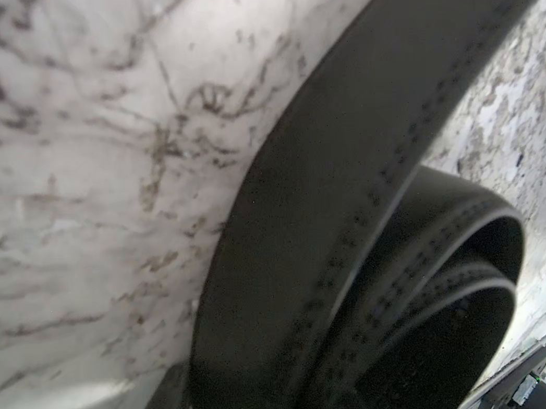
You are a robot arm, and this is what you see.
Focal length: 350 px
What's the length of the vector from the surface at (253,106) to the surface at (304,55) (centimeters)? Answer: Approximately 1.7 cm.
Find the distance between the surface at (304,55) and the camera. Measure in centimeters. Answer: The depth is 8.0 cm.
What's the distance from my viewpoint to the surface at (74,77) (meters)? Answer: 0.054 m from the camera.
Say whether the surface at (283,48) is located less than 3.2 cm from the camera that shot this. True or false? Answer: False.
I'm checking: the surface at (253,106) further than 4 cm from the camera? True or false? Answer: True.
